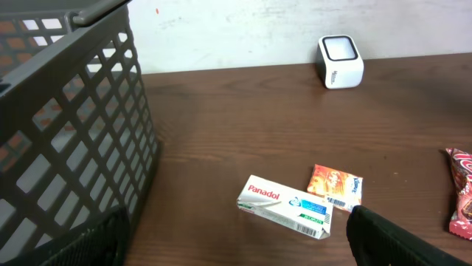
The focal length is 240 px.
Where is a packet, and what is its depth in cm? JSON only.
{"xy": [335, 185], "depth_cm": 35.0}
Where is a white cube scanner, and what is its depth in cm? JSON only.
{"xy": [338, 60], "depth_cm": 54.1}
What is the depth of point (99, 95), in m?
0.242
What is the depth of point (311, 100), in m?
0.544
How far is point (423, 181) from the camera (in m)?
0.377
